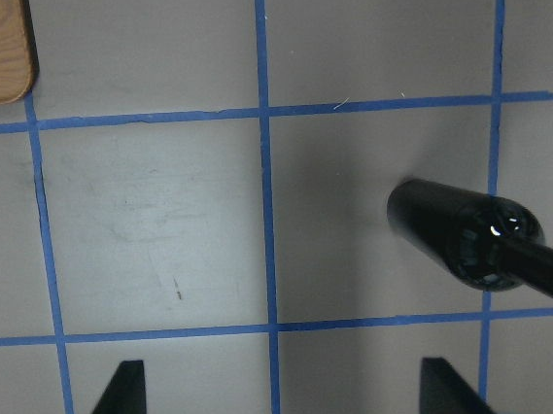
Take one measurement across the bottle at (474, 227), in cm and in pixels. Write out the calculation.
True span: about 7.1 cm
Edges: (462, 281), (482, 194)
Span in the image = sqrt((482 - 462)^2 + (281 - 194)^2) = 89 px
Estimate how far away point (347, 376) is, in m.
0.52
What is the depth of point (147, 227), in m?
0.49
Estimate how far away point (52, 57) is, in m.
0.46
